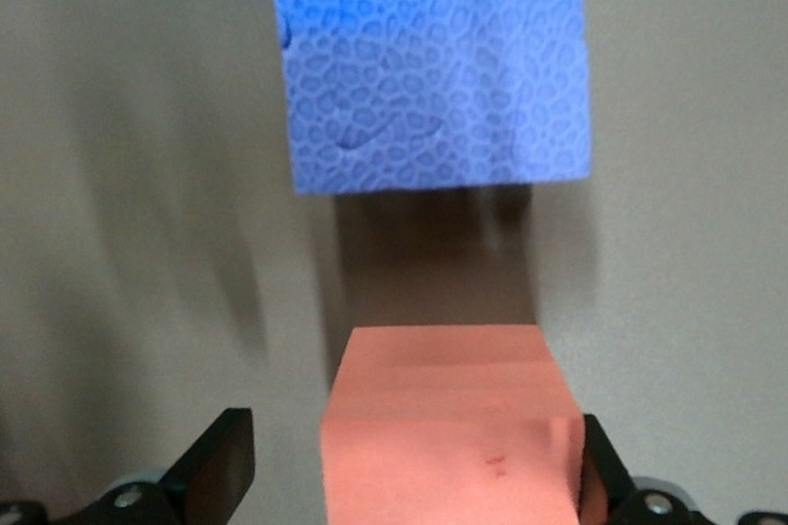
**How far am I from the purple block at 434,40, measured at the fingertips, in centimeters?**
~11.8 cm

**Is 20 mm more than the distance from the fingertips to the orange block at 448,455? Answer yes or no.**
no

